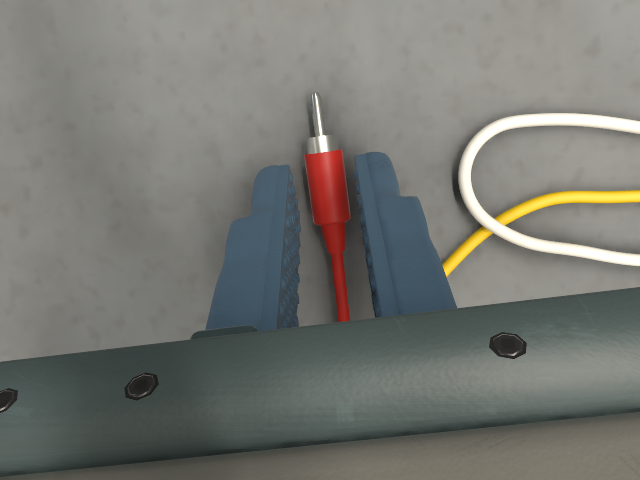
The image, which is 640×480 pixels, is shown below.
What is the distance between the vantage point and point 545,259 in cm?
18.0

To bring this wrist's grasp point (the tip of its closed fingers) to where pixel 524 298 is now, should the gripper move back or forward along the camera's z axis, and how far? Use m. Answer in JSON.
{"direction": "forward", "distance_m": 0.020}

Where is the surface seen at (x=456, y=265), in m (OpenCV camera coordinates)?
(0.046, 0.009, 0.178)

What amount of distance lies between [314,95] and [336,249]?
0.163 feet

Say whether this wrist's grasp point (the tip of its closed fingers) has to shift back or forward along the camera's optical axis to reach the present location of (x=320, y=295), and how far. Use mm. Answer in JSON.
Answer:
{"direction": "forward", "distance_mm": 23}

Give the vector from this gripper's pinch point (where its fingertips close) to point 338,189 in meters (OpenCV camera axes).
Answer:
(0.004, 0.000, 0.003)

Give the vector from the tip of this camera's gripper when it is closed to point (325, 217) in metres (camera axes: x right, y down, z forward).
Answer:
(0.000, 0.009, 0.005)

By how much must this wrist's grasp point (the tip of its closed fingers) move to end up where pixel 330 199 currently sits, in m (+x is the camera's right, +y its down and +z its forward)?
(0.001, 0.003, 0.003)

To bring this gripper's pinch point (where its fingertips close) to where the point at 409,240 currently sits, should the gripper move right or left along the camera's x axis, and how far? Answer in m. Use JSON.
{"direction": "right", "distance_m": 0.018}

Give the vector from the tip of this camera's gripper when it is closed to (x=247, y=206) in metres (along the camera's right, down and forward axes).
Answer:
(-0.027, 0.005, 0.017)

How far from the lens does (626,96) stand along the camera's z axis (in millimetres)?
168

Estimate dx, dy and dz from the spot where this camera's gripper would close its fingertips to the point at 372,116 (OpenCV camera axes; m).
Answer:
(0.015, -0.024, 0.009)

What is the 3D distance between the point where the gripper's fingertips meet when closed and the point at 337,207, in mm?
8

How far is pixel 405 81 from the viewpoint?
0.17m

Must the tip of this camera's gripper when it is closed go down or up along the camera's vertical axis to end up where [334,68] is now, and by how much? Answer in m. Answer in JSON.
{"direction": "up", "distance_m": 0.039}

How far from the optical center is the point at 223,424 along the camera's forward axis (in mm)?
66

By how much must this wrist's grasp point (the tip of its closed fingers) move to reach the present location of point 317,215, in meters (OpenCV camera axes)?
(-0.003, 0.008, 0.006)

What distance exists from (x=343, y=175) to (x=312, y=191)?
0.01 meters

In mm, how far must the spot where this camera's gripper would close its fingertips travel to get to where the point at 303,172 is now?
17

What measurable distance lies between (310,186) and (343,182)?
0.01m
